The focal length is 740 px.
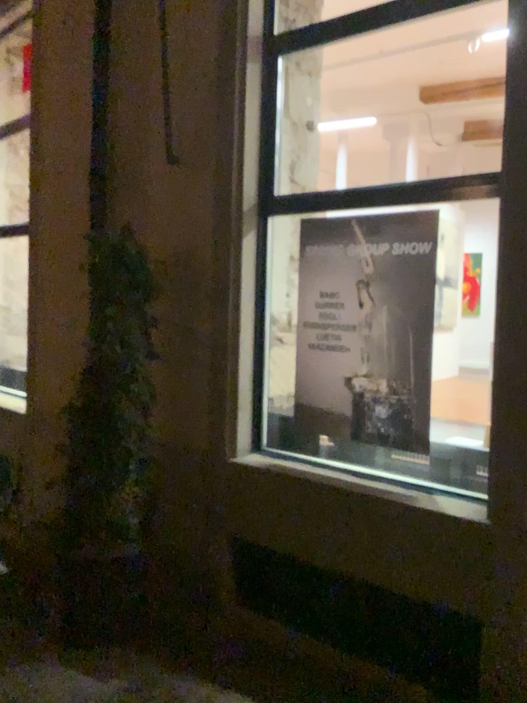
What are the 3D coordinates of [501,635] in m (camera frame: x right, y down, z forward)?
(0.93, 1.11, 2.92)

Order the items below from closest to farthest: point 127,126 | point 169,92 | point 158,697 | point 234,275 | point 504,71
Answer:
1. point 504,71
2. point 158,697
3. point 234,275
4. point 169,92
5. point 127,126

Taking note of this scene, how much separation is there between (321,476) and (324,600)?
682 mm

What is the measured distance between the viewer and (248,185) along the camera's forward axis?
392 cm

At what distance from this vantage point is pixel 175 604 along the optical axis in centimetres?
413

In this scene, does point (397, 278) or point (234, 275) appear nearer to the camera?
point (397, 278)

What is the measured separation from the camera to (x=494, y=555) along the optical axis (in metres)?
2.93

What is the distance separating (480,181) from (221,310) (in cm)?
153

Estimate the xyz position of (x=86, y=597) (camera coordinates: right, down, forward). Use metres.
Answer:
(-0.92, 1.27, 3.94)

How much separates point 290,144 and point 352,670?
2.84m

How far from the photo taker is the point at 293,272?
4343 millimetres

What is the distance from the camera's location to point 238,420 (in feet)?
13.3

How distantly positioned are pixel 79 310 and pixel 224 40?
6.35 feet

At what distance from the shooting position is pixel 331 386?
12.5 ft

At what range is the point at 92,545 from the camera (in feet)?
12.9

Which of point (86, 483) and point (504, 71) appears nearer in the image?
point (504, 71)

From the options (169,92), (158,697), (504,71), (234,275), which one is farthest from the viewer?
(169,92)

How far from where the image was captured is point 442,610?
10.7 ft

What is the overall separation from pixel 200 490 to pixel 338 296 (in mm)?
1350

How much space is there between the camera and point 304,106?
172 inches

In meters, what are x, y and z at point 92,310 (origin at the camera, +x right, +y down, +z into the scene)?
(-0.93, -0.23, 4.11)

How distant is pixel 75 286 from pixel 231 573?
2113 mm

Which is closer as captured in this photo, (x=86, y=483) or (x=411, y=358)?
(x=411, y=358)
